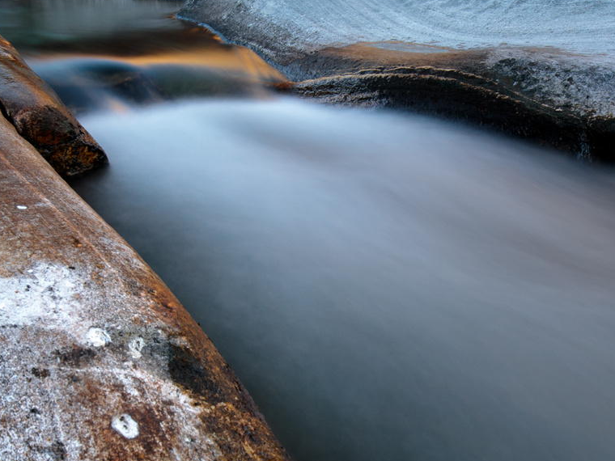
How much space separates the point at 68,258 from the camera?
66.1 inches

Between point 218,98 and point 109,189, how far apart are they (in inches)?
73.0

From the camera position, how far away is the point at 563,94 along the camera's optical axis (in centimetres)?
395

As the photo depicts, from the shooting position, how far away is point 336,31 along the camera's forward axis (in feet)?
19.1

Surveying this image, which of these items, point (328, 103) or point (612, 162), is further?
point (328, 103)

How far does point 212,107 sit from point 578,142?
272cm

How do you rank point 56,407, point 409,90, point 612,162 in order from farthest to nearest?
point 409,90 > point 612,162 > point 56,407

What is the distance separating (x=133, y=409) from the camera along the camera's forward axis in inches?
48.7

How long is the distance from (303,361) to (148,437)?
1.08 meters

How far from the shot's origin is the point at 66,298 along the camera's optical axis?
1.51 m

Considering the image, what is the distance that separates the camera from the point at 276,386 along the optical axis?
2.09 metres

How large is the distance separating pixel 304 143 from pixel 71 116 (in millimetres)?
1559

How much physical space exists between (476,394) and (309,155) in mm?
2389

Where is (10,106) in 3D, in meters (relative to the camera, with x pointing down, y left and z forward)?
(-0.66, 1.65, 3.32)

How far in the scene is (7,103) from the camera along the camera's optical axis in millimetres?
3347

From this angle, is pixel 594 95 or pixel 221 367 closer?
pixel 221 367

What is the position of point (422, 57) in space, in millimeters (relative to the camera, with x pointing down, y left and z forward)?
(-1288, -876, 4802)

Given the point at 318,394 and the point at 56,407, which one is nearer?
the point at 56,407

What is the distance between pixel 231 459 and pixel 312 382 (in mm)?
920

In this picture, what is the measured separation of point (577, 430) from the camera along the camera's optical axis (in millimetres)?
1913

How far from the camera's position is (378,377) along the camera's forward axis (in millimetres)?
2118

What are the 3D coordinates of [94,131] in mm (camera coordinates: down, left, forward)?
(-685, 1554, 4338)

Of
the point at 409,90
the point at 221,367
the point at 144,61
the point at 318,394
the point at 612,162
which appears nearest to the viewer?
the point at 221,367
